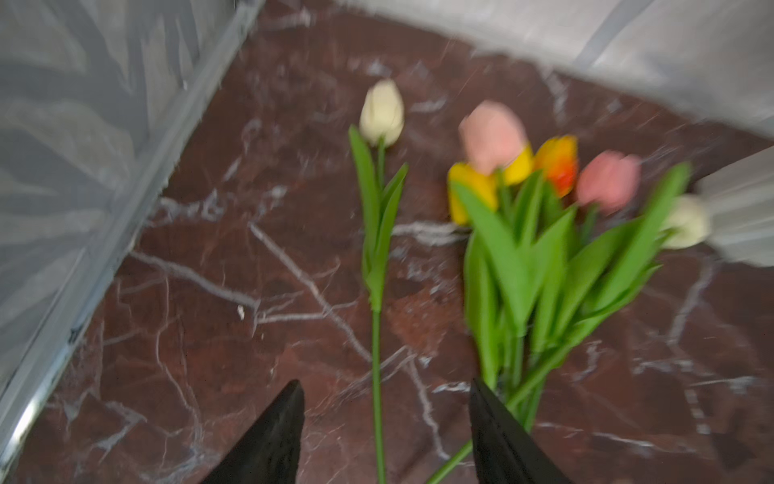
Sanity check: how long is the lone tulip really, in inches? 2.1
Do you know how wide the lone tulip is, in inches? 1.3
